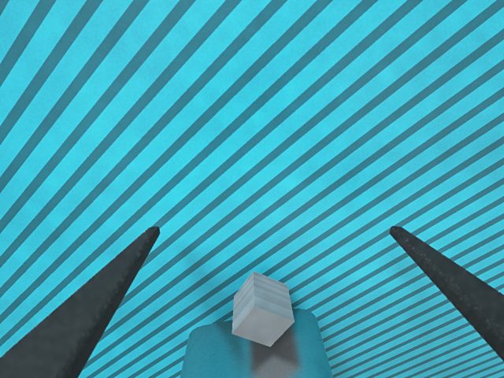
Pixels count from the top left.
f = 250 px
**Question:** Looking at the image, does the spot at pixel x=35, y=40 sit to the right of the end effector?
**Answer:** No.

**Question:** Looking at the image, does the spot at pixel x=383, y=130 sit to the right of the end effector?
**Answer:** Yes.

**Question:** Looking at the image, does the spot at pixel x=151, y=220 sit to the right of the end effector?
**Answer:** No.

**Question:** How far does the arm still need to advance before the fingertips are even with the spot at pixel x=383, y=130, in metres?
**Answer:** Estimated 0.01 m.

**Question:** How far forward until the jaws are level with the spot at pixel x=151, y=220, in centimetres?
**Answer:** Looks like 1 cm.

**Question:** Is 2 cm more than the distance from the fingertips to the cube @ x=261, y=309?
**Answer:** No.

